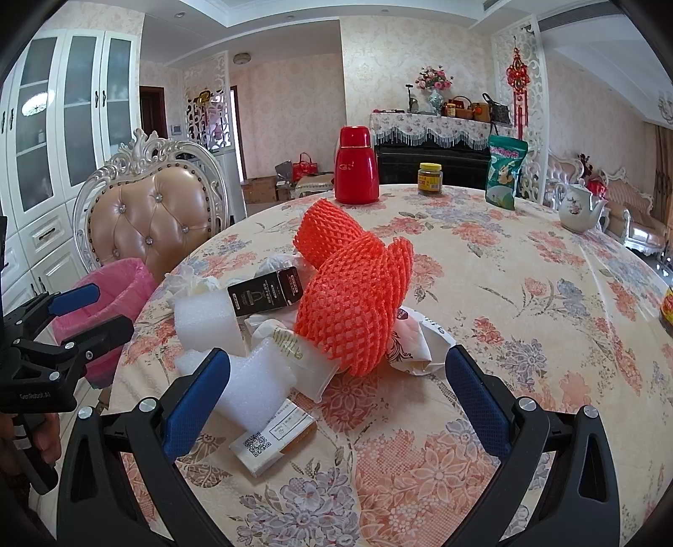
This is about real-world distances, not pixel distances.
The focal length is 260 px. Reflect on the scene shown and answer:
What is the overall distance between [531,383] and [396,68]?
303.9 centimetres

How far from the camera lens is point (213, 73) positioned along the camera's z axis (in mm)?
2318

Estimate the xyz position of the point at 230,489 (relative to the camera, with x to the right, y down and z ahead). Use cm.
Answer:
(-8.1, 15.8, 13.3)

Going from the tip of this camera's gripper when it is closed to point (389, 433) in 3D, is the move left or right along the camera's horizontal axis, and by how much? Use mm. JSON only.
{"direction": "right", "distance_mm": 40}

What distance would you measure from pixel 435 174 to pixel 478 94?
246.1 centimetres

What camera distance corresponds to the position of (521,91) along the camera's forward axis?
155.8 cm

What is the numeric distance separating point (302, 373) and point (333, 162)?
13.393ft

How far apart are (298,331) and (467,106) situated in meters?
3.01

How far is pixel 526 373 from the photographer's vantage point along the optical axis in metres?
0.21

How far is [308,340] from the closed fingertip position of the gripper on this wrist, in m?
0.08

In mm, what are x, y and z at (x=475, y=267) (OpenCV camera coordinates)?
(235, -18, 399)

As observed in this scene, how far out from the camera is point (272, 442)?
0.527 feet

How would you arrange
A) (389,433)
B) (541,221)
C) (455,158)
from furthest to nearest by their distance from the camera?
(455,158)
(541,221)
(389,433)

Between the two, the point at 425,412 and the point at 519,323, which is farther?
the point at 519,323

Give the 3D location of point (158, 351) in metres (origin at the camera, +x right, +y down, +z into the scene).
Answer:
(-0.227, 0.092, 0.261)

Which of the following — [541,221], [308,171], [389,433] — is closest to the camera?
[389,433]

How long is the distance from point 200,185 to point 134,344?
1.783 ft

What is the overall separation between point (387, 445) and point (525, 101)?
292.3cm

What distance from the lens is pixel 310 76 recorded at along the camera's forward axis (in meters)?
3.11

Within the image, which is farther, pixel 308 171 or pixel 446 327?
pixel 308 171

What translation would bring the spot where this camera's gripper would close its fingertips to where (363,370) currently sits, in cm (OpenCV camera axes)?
(1.8, 3.4, 6.0)

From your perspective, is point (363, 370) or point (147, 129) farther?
point (147, 129)

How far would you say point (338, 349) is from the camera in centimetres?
18.8

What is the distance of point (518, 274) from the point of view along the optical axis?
372mm

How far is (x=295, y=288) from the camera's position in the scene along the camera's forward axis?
0.948 ft

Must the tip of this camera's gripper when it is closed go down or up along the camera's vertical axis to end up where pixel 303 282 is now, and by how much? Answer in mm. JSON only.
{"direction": "up", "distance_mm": 31}

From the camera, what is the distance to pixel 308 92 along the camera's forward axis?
3.26 m
